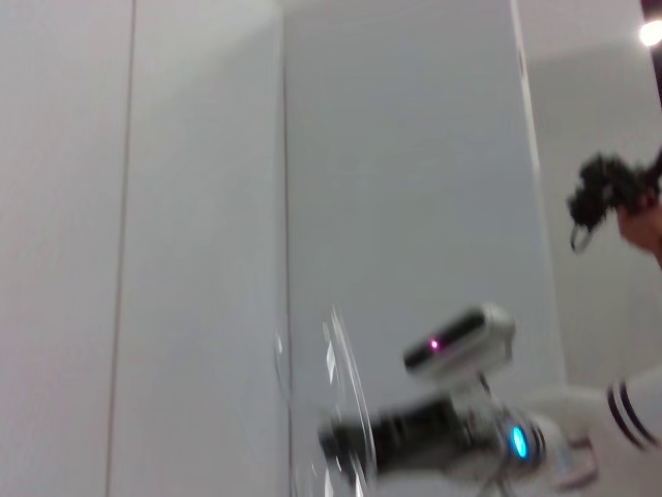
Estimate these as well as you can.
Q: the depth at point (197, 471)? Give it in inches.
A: 28.7
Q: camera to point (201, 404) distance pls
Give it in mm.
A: 749
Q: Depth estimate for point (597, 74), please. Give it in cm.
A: 164.9
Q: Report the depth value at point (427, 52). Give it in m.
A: 0.967
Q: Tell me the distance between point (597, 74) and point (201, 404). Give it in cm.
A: 139.5
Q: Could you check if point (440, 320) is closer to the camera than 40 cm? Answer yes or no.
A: no
